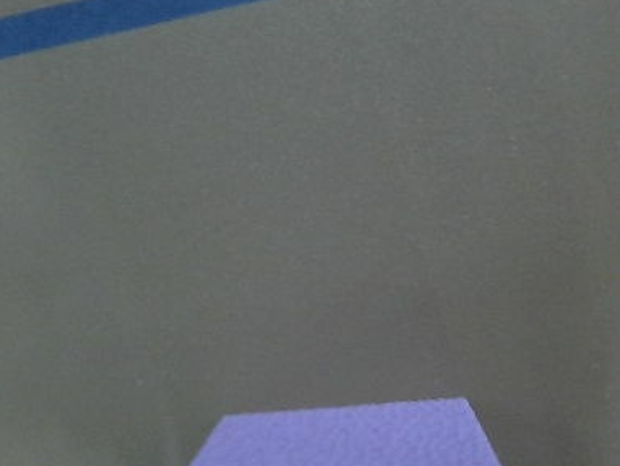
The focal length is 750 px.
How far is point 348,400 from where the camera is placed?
0.626 ft

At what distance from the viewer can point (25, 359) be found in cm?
19.6

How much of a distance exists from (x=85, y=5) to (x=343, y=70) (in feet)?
0.223

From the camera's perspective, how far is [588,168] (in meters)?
0.184

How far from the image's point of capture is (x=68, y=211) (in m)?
0.193

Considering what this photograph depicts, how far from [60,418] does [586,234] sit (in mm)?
142

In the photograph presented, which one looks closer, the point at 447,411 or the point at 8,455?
the point at 447,411

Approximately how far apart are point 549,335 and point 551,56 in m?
0.069

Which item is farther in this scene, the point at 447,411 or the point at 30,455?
the point at 30,455

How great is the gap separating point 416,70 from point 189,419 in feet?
0.347

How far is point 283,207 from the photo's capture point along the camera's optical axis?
0.190 metres

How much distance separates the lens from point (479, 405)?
0.619ft

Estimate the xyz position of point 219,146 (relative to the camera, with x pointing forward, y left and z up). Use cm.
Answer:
(19.0, 2.3, 2.2)

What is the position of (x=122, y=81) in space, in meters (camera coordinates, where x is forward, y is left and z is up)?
(0.191, 0.048, 0.039)

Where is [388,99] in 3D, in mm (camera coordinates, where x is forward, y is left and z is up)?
(187, -20, 33)

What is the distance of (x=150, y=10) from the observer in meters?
0.189

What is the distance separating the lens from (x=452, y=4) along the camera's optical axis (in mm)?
185

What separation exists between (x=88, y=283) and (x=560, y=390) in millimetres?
123

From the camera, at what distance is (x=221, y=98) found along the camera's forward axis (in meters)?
0.189

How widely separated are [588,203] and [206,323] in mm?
100
